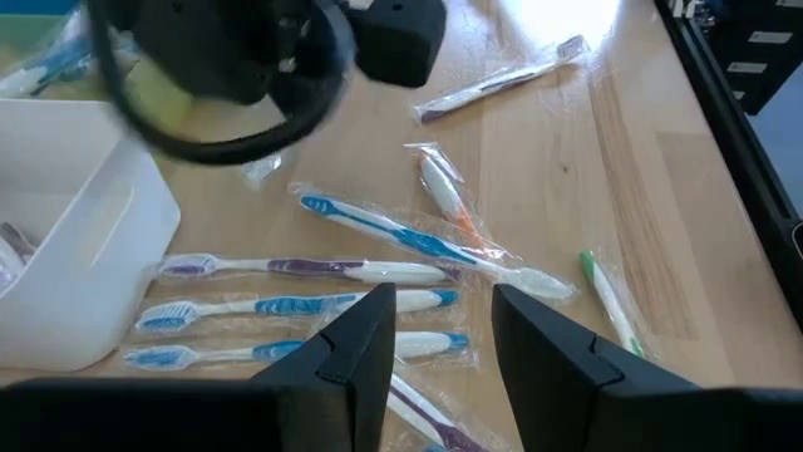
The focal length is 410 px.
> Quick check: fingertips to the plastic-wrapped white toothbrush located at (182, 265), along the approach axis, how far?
13.4 centimeters
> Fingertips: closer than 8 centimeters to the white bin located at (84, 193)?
nope
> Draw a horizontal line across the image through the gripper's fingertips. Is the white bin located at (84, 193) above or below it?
above
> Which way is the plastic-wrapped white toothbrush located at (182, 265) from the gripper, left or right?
left
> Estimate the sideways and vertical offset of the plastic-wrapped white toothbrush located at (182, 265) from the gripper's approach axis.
left: 15.0 centimeters, down: 5.2 centimeters
